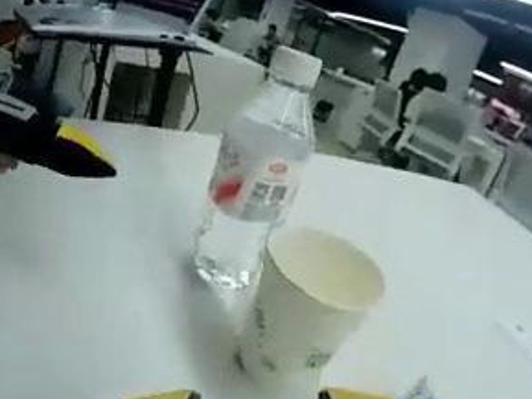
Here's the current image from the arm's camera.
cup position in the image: (306,306)
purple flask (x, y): No purple flask in view.
